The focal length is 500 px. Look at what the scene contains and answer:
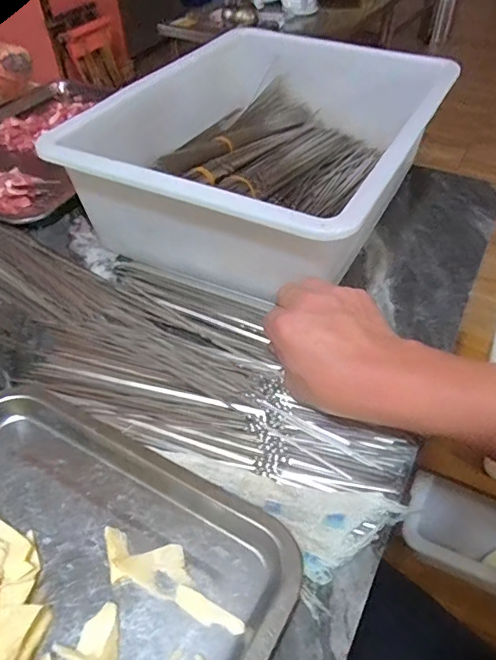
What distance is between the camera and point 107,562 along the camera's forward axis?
0.341 meters

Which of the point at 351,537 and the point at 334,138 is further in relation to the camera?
the point at 334,138

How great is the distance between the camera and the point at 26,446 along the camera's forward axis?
400mm

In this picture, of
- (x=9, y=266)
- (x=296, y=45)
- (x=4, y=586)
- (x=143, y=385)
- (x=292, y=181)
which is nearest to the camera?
(x=4, y=586)

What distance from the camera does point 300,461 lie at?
0.389 metres

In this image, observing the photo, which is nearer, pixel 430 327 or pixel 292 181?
pixel 430 327

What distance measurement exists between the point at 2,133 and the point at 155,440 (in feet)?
1.861

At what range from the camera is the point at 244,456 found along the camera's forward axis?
0.393 metres

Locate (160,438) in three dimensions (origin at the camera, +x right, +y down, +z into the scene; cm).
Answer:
(-7.0, 8.6, 40.3)

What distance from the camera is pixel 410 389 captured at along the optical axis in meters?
0.337

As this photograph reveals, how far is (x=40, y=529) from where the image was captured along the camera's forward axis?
13.96 inches

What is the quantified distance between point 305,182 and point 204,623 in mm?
492

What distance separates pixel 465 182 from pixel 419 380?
0.438 metres

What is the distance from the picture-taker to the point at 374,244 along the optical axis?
58.3 centimetres

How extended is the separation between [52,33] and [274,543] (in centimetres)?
218.2

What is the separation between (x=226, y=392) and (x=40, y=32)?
2.038 m

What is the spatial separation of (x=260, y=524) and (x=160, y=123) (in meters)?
0.528

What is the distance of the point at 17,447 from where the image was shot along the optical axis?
0.400 m

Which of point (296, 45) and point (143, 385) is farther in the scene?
point (296, 45)

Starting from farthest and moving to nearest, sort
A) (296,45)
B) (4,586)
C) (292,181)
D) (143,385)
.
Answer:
(296,45) → (292,181) → (143,385) → (4,586)

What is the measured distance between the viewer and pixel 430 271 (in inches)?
21.67

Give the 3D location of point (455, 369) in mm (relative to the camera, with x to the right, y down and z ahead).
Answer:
(138, 26, 332)

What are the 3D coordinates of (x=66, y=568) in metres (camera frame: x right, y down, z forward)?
(-0.121, 0.159, 0.338)
